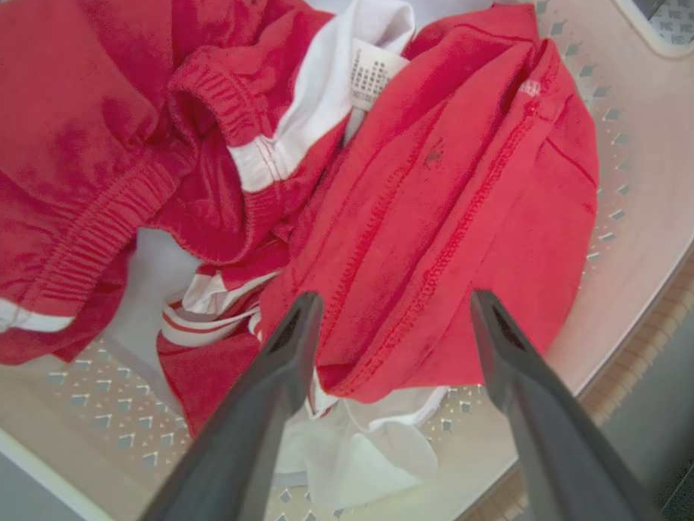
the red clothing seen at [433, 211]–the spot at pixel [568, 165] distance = 6.3 cm
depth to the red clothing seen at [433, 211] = 13.4 cm
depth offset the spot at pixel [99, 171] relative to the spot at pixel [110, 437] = -3.3 cm
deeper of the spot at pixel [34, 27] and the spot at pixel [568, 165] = The spot at pixel [568, 165]
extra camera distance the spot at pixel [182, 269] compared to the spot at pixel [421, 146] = 6.5 cm
